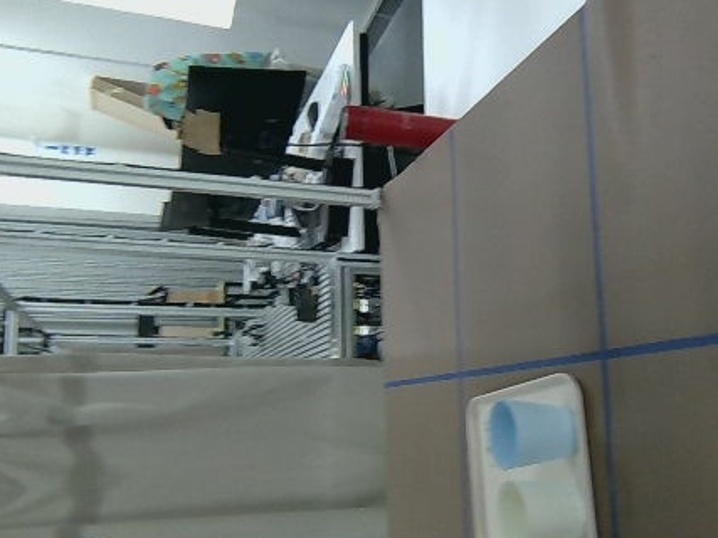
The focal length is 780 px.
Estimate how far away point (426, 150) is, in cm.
136.2
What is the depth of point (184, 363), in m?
1.965
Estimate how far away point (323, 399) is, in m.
2.070
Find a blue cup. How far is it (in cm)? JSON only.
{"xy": [533, 432], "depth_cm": 83.2}
